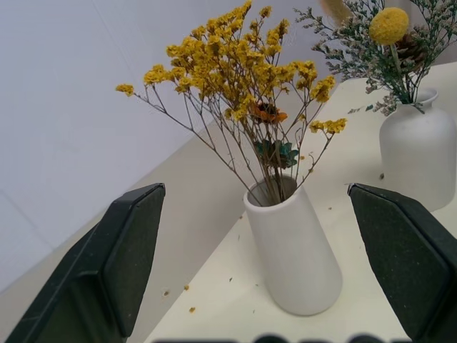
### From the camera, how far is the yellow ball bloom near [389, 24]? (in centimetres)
Around 22.9 centimetres

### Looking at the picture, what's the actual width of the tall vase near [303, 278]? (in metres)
Around 0.070 metres

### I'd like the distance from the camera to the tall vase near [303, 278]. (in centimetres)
Around 28.1 centimetres

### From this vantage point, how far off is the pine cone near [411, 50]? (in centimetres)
Around 25.8 centimetres

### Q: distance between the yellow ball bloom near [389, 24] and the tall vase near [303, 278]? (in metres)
Around 0.241 metres

